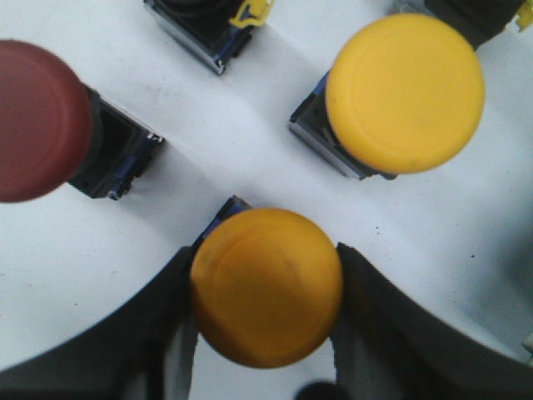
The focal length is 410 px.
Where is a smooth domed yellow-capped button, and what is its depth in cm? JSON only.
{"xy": [266, 286], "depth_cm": 9.9}
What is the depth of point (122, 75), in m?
0.17
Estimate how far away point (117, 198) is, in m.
0.15
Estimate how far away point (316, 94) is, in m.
0.14
